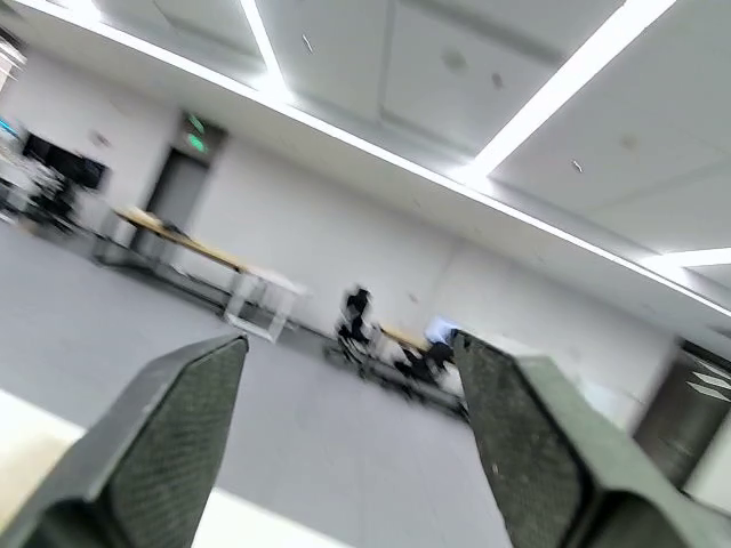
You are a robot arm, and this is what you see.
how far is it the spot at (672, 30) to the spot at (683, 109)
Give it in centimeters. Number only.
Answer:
52.6
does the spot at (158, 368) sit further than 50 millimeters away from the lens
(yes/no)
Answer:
Yes.
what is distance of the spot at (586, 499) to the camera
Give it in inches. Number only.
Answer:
2.0
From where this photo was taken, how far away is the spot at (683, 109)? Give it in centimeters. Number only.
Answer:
190.3
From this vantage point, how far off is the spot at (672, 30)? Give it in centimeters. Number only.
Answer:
156.1
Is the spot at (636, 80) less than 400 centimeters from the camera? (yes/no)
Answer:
Yes.
